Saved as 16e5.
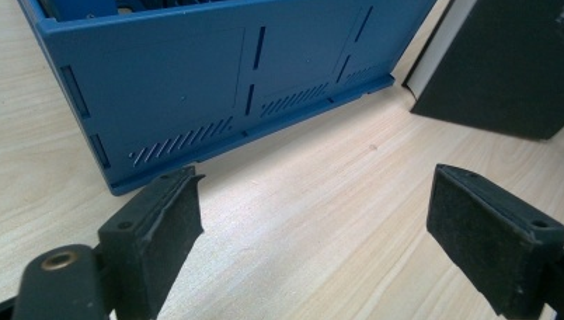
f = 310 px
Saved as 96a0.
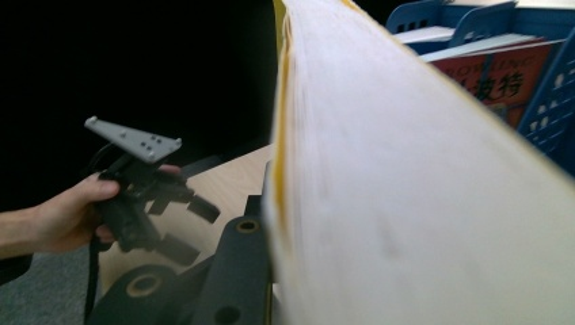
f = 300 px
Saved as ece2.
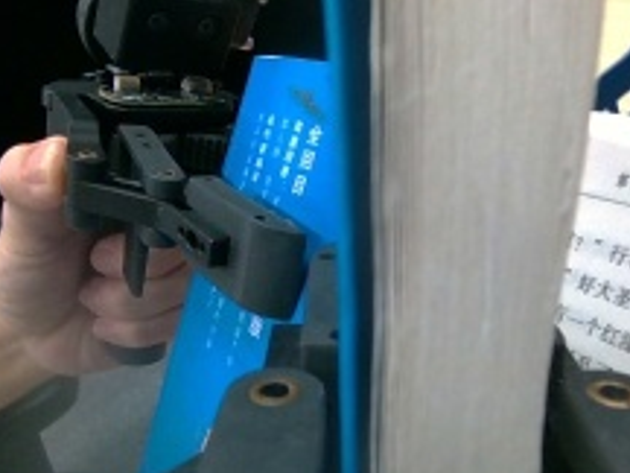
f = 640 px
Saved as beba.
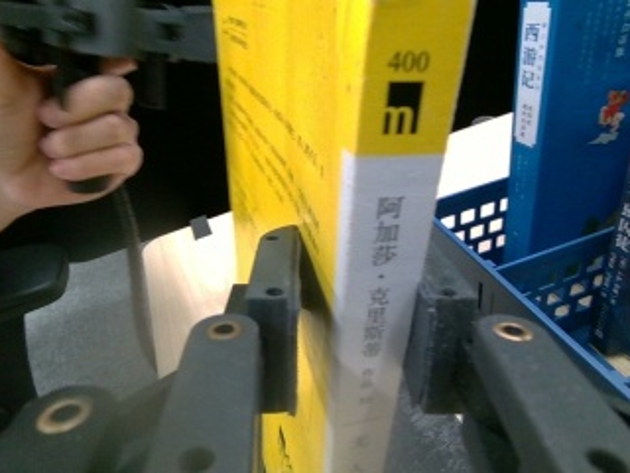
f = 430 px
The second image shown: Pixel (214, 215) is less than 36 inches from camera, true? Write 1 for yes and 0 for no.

1

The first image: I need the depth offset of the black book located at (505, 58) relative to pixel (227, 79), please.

~3.0 inches

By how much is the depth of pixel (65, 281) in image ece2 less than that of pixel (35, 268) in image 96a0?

42.1 inches

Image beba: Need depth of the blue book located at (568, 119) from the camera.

~10.5 inches

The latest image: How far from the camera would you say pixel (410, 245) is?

~2.9 inches

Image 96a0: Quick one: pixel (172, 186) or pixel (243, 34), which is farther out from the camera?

pixel (243, 34)

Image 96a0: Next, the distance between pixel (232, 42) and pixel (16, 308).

~51.7 inches

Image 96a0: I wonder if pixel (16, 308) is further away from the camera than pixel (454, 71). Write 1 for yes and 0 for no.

1

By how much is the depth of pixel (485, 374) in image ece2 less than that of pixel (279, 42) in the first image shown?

3.7 inches

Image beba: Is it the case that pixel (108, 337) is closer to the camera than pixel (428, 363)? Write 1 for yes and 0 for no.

0

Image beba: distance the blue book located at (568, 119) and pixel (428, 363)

~10.0 inches

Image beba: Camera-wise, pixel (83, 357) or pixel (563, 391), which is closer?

pixel (563, 391)

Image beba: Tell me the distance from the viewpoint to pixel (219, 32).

~7.9 inches

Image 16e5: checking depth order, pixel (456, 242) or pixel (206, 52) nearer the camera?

pixel (456, 242)

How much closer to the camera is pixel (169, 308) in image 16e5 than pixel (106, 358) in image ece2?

4.9 inches

